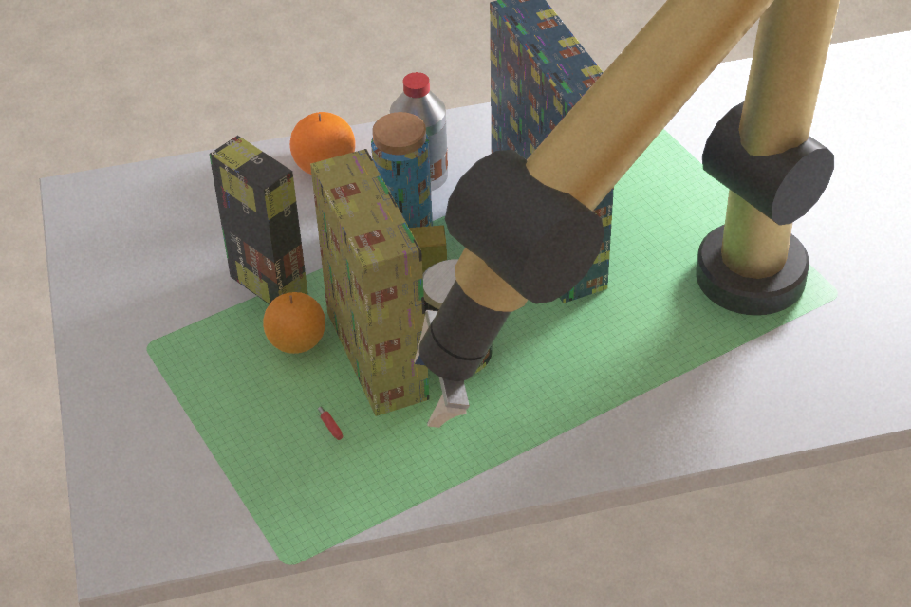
The plug @ (330, 423) sits 1.70 metres from the camera.
The range from the camera to the surface at (313, 344) is 1.76 metres.
The distance from the camera to the jar @ (404, 164) is 1.80 metres.
Checking the surface at (608, 211) against the surface at (604, 185), the one with less depth is the surface at (604, 185).
